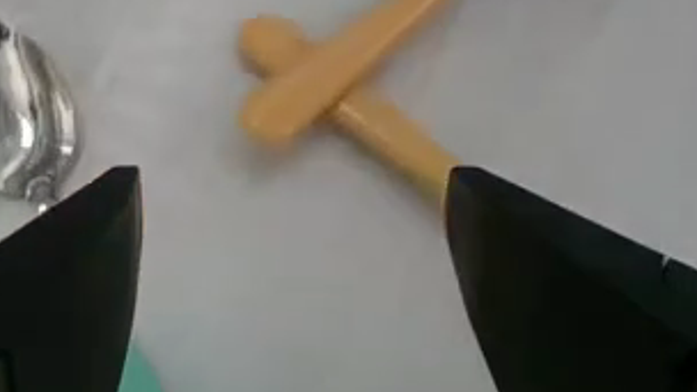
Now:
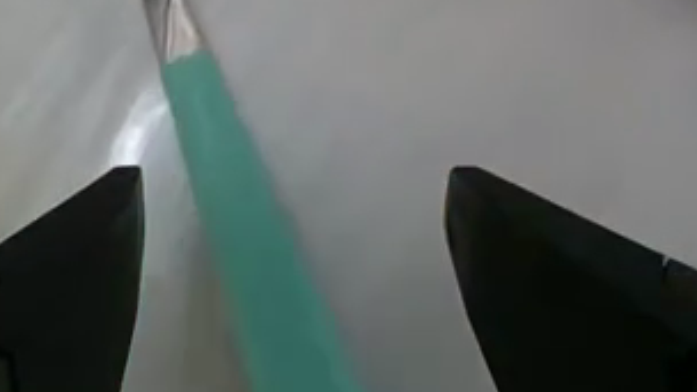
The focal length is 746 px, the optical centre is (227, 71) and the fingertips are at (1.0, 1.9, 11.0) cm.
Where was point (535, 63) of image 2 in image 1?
[292, 252]
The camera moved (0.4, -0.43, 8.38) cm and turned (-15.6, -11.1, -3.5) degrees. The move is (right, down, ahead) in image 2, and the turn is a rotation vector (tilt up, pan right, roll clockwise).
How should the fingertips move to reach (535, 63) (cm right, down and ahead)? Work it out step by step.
Same point in image 1: (292, 252)
Lens distortion: small
Corrected for the turn = (292, 252) rotated by (15.6, 11.1, 3.5) degrees = (433, 56)
Shift in x = 433 - 535 = -102 px
Pixels from centre = 433 - 227 = 206 px
Depth = (focal length × move right - pixels from centre × move ahead) / shift = (746 × 0.4 - 206 × 8.38) / (-102) = (298.4 - 1726.28) / (-102) = -1427.88 / (-102) = 14.0 cm
Right of the camera = (x - centre x) × depth / focal length = (535 - 227) × 14.0 / 746 = 5.8 cm
Down from the camera = (y - centre y) × depth / focal length = (63 - 71) × 14.0 / 746 = -0.2 cm
Offset = (right, down, depth) - fingertips = (5.8, -0.2, 14.0) - (1.0, 1.9, 11.0) = (4.8, -2.1, 3.0) cm
Between the fingers? no
